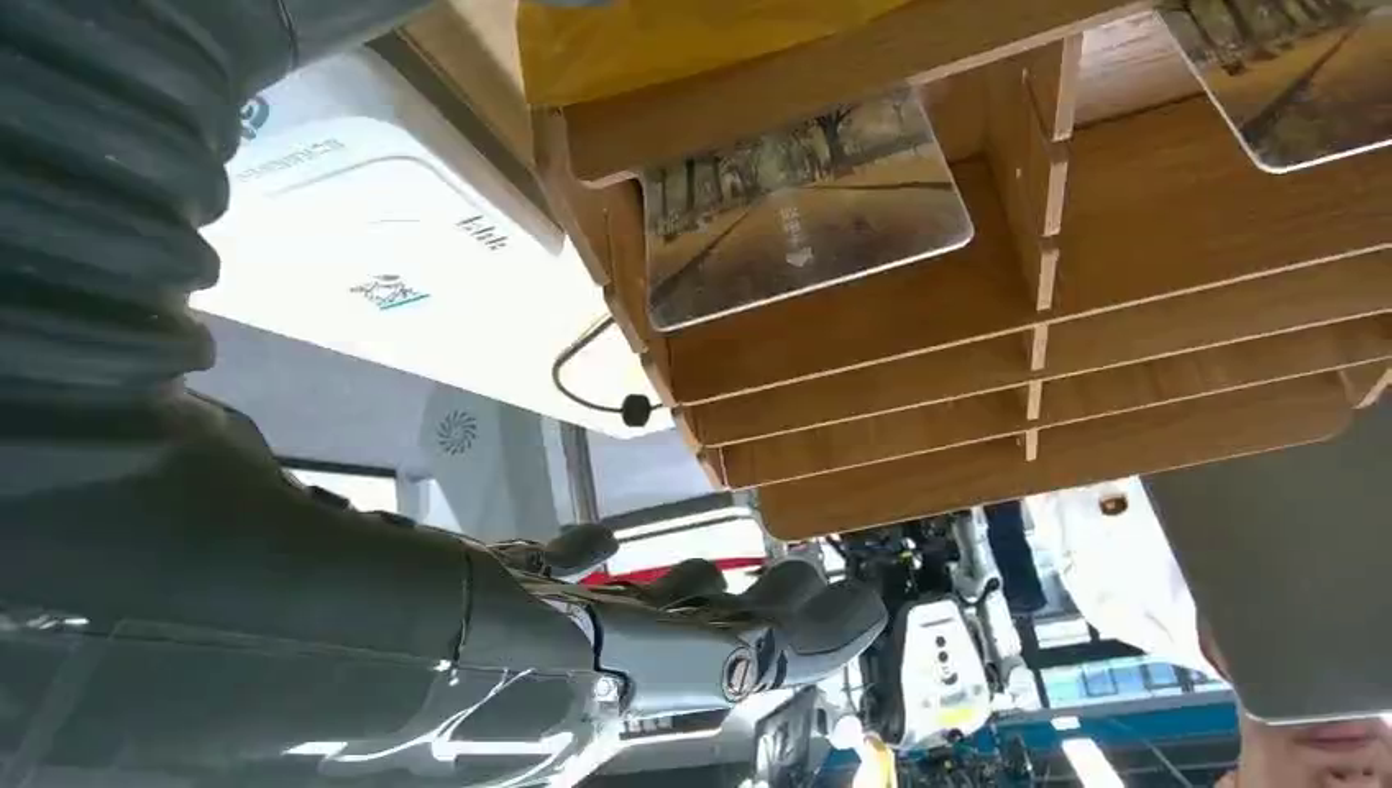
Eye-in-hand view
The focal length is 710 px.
Q1. Does a 40 mm opening suffice to grasp the card across its width?
A1. no

